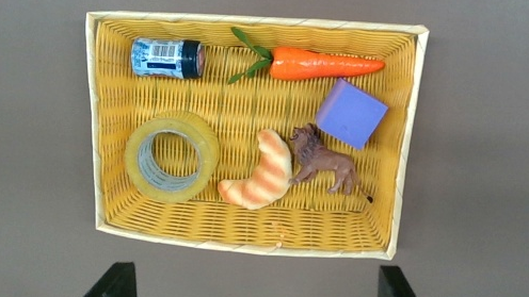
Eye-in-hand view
(1) Rotate the picture 270 degrees clockwise. Does the purple block at (351,113) end up above or below the tape?
Solution: above
(2) To slide the purple block at (351,113) toward the centre of the photo, which side of it should you push on, right or left?
Solution: right
(3) Tap the tape on its right side, camera view. Does the tape end up farther or closer, relative to the plastic carrot?
Solution: farther
(4) If the screen darkens row by row starting at the top, which of the plastic carrot or the purple block at (351,113) goes dark first?
Solution: the plastic carrot
